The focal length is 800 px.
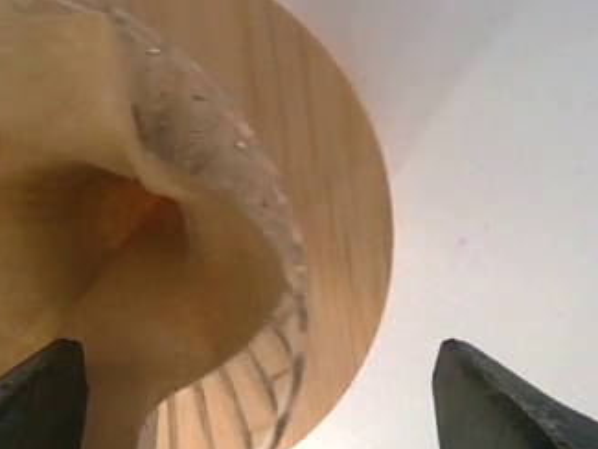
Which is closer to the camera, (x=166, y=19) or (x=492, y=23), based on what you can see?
(x=166, y=19)

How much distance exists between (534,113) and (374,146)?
15.3cm

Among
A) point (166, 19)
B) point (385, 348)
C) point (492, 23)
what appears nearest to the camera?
point (166, 19)

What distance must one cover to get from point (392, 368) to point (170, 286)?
0.561 ft

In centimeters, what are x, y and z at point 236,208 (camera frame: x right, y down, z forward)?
(-1.0, -0.2, 12.7)

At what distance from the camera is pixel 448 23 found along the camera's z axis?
0.289 meters

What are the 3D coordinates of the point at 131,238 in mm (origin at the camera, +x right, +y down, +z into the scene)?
(-37, 3, 176)

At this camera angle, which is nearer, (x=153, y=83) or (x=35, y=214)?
(x=153, y=83)

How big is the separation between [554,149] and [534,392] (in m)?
0.195

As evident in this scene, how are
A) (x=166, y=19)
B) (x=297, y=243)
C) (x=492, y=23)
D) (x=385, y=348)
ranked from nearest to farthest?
(x=297, y=243), (x=166, y=19), (x=492, y=23), (x=385, y=348)

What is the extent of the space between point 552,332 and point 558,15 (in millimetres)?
115

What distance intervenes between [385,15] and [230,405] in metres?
0.203

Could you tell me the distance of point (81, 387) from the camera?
0.137 metres

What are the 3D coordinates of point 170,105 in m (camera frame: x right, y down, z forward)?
(-0.020, -0.019, 0.126)

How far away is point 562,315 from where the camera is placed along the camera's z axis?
299 mm

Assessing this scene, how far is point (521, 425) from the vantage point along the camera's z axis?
10.0cm

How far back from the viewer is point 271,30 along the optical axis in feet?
0.511

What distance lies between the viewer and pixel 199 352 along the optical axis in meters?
0.133

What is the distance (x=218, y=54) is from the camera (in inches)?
6.20

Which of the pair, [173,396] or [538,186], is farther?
[538,186]

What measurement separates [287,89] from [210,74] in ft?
0.052

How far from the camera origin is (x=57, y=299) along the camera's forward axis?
16.7 centimetres

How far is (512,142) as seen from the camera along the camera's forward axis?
29.2 cm
